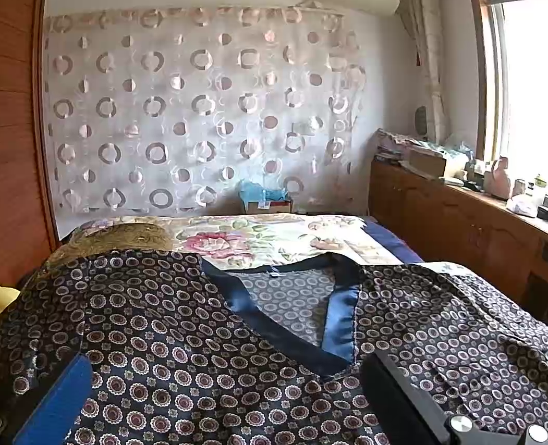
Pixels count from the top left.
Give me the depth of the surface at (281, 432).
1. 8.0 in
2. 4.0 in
1
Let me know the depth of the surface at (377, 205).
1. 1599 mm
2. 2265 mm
2
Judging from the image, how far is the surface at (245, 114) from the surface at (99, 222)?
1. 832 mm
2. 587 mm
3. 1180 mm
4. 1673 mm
3
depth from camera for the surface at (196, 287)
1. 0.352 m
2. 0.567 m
1
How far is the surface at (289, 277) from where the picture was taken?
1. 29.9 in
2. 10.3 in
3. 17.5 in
3
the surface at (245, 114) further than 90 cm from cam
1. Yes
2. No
1
